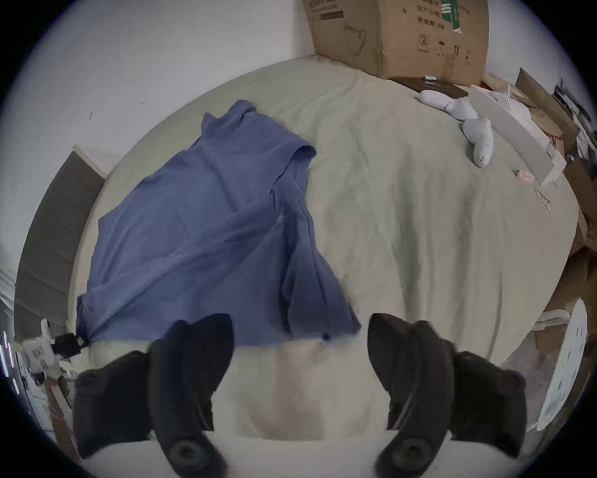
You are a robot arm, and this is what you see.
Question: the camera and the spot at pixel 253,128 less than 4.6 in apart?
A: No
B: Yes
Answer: A

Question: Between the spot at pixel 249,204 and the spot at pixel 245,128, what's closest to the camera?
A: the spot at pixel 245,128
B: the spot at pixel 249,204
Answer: B

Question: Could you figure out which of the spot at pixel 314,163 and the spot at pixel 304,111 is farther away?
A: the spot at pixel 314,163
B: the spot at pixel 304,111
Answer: B

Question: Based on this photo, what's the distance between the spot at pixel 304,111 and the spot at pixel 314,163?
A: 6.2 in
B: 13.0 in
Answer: A

